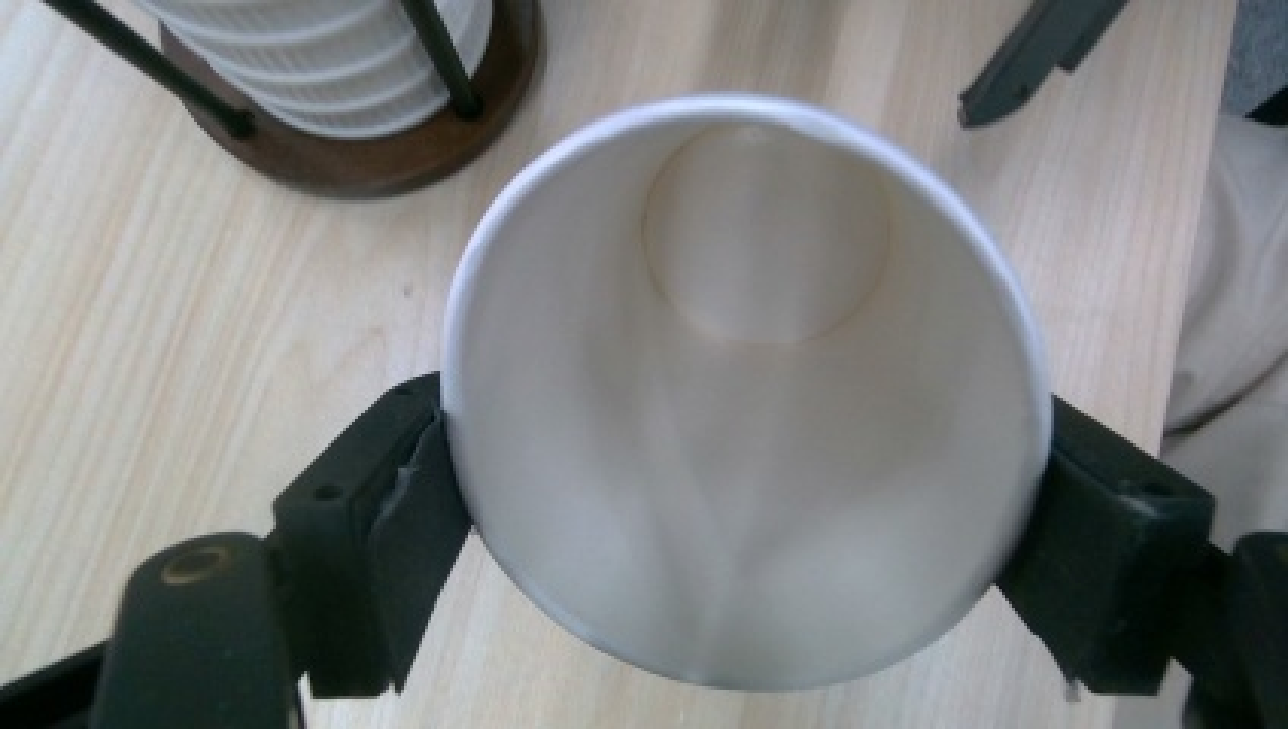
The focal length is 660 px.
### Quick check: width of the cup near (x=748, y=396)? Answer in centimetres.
7.1 centimeters

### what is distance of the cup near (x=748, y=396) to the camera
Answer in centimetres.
14.2 centimeters

